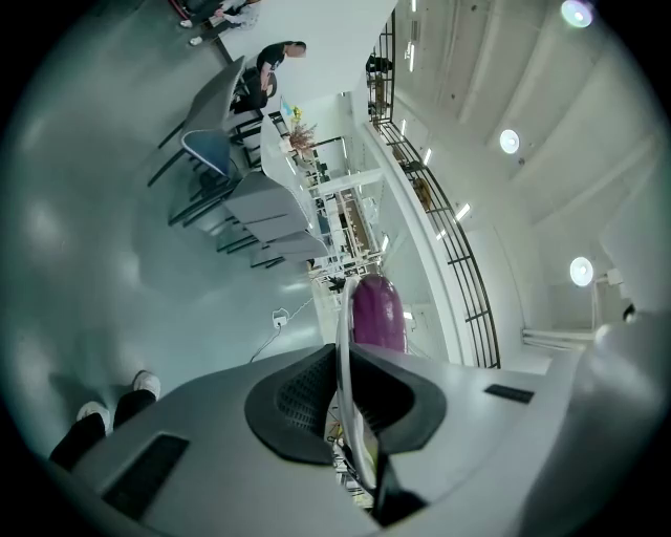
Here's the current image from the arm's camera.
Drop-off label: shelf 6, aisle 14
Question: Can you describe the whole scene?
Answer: This is a fisheye view, turned on its side, of a bright indoor space with white walls, a shiny grey-green floor and round ceiling lights. Chairs stand near a white table, a person in dark clothes is seated, and a railing runs along an upper level. A grey gripper with black fingers fills the bottom of the view, with something purple just beyond it.

Question: Tell me how far into the scene pixel [449, 254] sits, measured from the camera.
Answer: 3.32 metres

Question: Compute the depth of the spot @ [377, 314] in camera coordinates.
Answer: 0.12 metres

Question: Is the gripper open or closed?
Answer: The gripper looks open, with a gap between its two black fingers.

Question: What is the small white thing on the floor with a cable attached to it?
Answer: A power strip or adapter

Question: What's the additional depth of pixel [339, 255] compared with pixel [212, 186]?
Answer: 2.96 metres

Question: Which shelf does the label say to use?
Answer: Shelf 6

